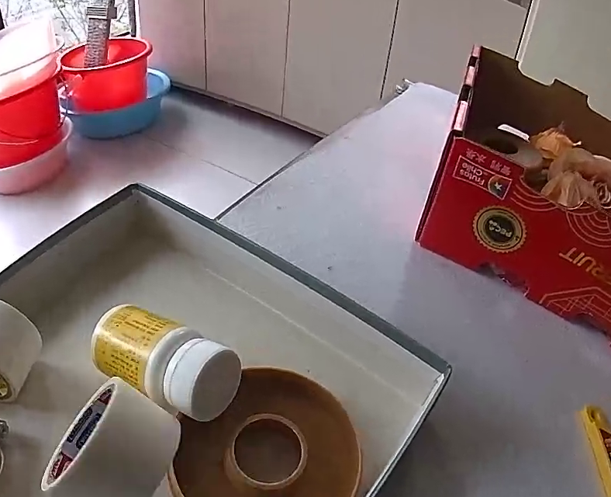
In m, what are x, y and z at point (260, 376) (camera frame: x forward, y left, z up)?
(0.205, 0.019, -0.056)

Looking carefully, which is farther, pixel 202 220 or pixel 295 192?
pixel 295 192

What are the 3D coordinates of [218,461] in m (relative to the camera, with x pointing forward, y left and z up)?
(0.175, 0.034, -0.085)

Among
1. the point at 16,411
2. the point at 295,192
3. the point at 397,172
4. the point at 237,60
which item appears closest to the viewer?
the point at 16,411

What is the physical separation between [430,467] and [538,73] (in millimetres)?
861

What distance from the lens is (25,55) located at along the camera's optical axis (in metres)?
0.926

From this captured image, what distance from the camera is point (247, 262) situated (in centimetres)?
24.9

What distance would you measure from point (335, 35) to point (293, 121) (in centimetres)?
32.1

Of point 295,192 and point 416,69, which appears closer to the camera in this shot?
point 295,192

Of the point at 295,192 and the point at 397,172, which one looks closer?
the point at 295,192

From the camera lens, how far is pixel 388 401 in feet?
0.744

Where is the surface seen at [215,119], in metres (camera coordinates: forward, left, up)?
(1.479, 0.265, 0.417)

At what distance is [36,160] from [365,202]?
3.516 feet

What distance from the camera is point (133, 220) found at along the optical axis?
0.910ft

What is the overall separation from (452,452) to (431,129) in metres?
0.330

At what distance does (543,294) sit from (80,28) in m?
1.639

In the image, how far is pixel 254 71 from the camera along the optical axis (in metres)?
1.350

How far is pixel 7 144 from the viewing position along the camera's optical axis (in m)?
1.035

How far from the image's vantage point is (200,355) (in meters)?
0.171

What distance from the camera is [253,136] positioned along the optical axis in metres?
1.418

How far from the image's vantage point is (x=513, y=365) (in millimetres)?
262

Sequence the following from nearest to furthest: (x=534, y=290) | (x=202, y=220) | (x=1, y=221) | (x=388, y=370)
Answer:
(x=388, y=370) → (x=202, y=220) → (x=534, y=290) → (x=1, y=221)

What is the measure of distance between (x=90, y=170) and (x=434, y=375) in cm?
124.2
